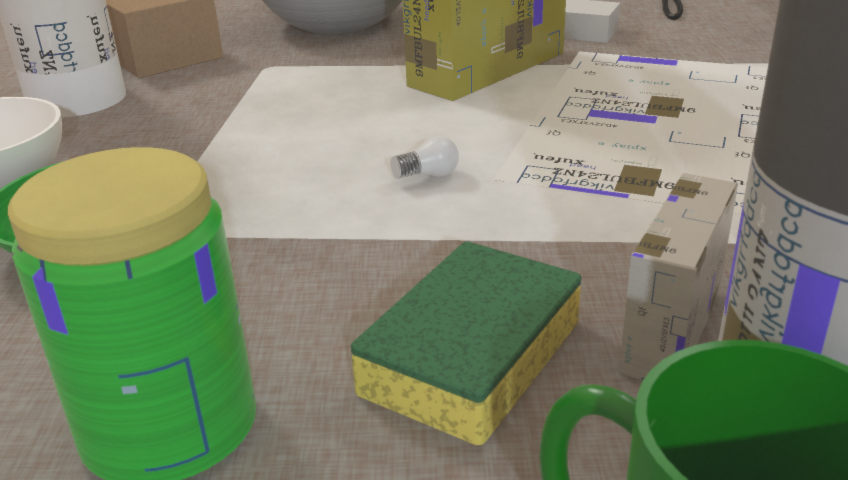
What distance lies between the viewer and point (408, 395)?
39.8cm

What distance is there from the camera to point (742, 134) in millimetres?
670

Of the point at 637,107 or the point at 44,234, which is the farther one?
the point at 637,107

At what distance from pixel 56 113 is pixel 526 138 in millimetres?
359

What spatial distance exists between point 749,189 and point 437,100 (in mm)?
487

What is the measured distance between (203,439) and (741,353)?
225 millimetres

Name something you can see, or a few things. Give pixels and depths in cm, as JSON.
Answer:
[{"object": "sponge", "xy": [467, 340], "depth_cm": 40.5}]

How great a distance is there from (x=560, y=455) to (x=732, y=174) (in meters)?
0.381

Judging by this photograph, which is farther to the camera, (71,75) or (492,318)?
(71,75)

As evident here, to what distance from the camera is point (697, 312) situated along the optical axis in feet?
1.373

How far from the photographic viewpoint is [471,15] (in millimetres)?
730

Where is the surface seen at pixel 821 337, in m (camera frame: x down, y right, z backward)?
(0.031, 0.128, -0.273)

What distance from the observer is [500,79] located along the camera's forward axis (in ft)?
2.591

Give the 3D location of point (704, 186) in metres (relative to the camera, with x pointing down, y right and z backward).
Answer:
(-0.028, 0.147, -0.446)

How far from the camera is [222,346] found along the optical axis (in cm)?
36.0

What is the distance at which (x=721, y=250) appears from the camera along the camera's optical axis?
1.475ft

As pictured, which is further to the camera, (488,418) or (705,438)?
(488,418)

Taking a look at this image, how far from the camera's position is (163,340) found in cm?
33.5
